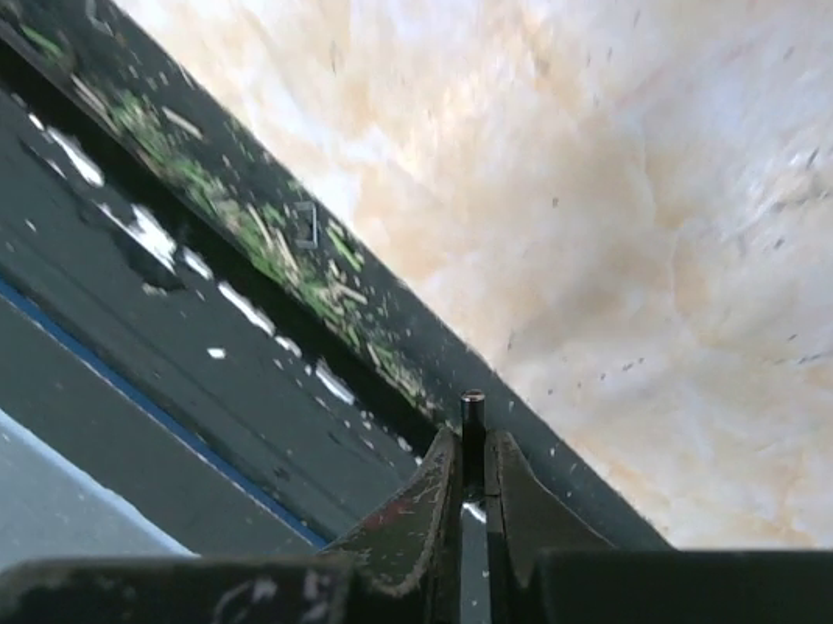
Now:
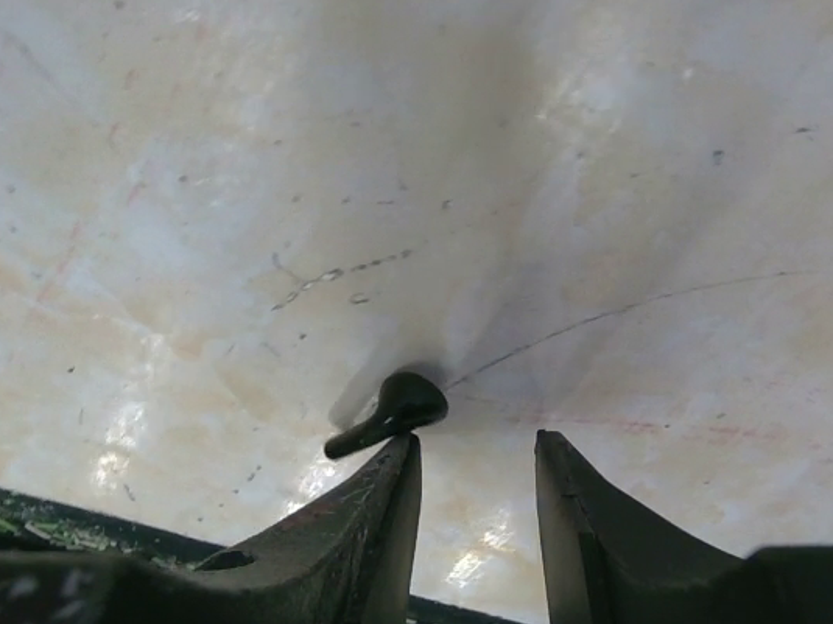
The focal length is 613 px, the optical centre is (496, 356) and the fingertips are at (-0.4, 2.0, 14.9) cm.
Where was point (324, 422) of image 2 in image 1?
[734, 337]
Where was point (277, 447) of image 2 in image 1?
[673, 346]
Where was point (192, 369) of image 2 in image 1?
[656, 239]
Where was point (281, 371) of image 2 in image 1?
[734, 270]
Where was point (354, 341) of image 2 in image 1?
[822, 267]
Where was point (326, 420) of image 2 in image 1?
[736, 336]
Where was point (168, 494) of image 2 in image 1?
[543, 355]
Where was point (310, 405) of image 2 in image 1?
[734, 314]
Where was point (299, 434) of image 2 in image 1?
[701, 341]
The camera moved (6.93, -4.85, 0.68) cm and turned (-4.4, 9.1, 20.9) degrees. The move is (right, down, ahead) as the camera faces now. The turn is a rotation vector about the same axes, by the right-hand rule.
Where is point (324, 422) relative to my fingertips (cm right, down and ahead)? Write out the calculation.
In image 1: (734, 337)
Lens distortion: small
Without the rotation = (734, 337) rotated by (4.4, -9.1, -20.9) degrees = (602, 229)
Disparity in x = 602 - 324 = 278 px
Pixels from centre = 602 - 496 = 106 px
Depth = (focal length * move right - pixels from centre * move ahead) / disparity = (613 * 6.93 - 106 * 0.68) / 278 = (4248.09 - 72.08) / 278 = 4176.01 / 278 = 15.0 cm
Right of the camera = (x - centre x) * depth / focal length = (324 - 496) * 15.0 / 613 = -4.2 cm
Down from the camera = (y - centre y) * depth / focal length = (422 - 356) * 15.0 / 613 = 1.6 cm
Offset = (right, down, depth) - fingertips = (-4.2, 1.6, 15.0) - (-0.4, 2.0, 14.9) = (-3.8, -0.4, 0.1) cm
If I closed now, would that point be between the fingertips? maybe
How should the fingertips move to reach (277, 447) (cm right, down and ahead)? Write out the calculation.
In image 1: (673, 346)
Lens distortion: small
Without the rotation = (673, 346) rotated by (4.4, -9.1, -20.9) degrees = (551, 257)
Disparity in x = 551 - 277 = 274 px
Pixels from centre = 551 - 496 = 55 px
Depth = (focal length * move right - pixels from centre * move ahead) / disparity = (613 * 6.93 - 55 * 0.68) / 274 = (4248.09 - 37.4) / 274 = 4210.69 / 274 = 15.4 cm
Right of the camera = (x - centre x) * depth / focal length = (277 - 496) * 15.4 / 613 = -5.5 cm
Down from the camera = (y - centre y) * depth / focal length = (447 - 356) * 15.4 / 613 = 2.3 cm
Offset = (right, down, depth) - fingertips = (-5.5, 2.3, 15.4) - (-0.4, 2.0, 14.9) = (-5.1, 0.3, 0.5) cm
If I closed now, would that point be between the fingertips? no
